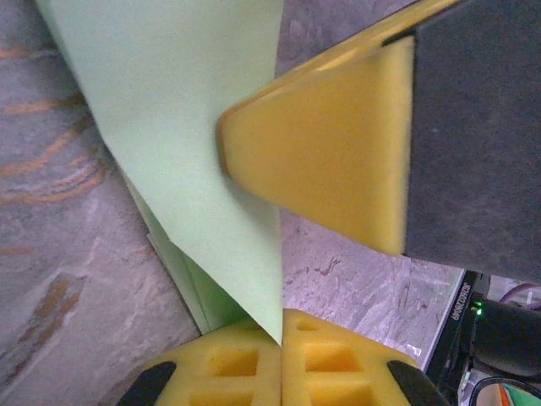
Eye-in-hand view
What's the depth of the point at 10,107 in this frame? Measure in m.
~0.048 meters.
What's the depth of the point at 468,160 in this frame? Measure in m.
~0.050 meters.
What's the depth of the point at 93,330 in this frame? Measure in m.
~0.061 meters.
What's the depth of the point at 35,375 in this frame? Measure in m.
~0.055 meters.
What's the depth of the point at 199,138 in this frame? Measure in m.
~0.068 meters.
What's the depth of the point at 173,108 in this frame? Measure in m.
~0.063 meters.
